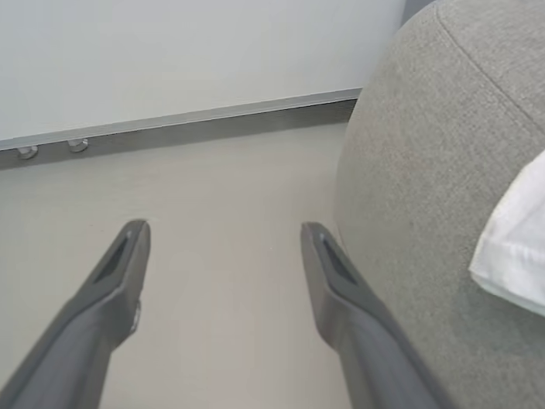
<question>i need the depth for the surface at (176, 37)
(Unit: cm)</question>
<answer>Close to 50.9 cm.</answer>
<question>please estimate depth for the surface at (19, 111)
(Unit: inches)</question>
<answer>I'd estimate 21.6 in.</answer>
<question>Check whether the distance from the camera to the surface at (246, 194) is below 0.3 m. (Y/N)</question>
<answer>N.</answer>
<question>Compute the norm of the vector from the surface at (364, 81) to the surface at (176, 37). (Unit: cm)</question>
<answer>Estimated: 29.6 cm.</answer>
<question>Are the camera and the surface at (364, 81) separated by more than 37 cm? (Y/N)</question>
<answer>Y.</answer>
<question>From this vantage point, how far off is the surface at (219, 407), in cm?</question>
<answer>It's roughly 40.9 cm from the lens.</answer>
